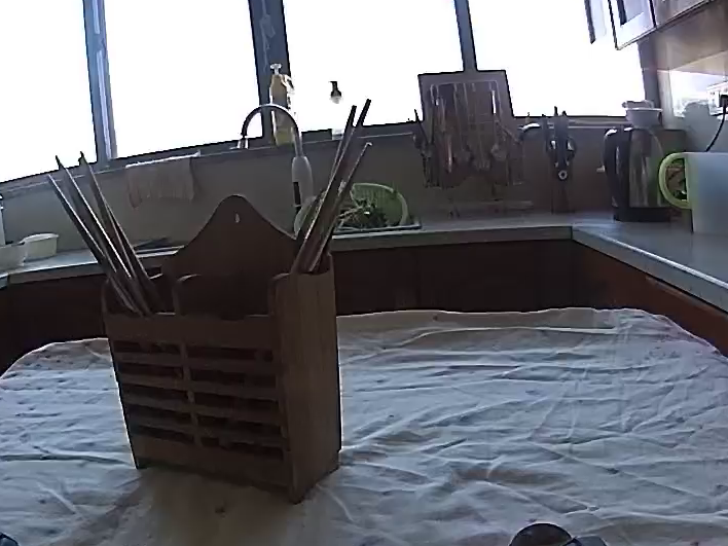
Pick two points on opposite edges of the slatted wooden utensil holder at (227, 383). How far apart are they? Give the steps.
True span ~ 19.1 cm
Opposite edges: (215, 210), (228, 478)
Span in pixels = sqrt((228 - 215)**2 + (478 - 210)**2) = 268 px
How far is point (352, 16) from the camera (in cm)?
197.3
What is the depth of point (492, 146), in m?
1.650
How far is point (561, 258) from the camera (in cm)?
133.3
